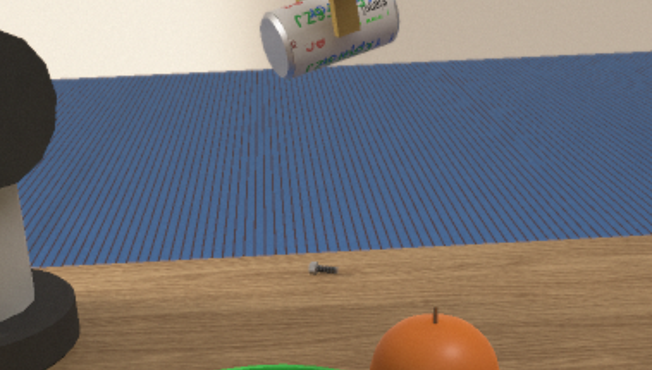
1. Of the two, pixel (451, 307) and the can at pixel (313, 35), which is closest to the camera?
pixel (451, 307)
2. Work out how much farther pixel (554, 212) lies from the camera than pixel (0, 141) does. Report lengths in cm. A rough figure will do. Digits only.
212
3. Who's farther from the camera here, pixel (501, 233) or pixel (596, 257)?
pixel (501, 233)
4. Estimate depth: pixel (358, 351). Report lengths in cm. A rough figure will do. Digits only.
58
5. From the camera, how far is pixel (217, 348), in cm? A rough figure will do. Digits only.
59
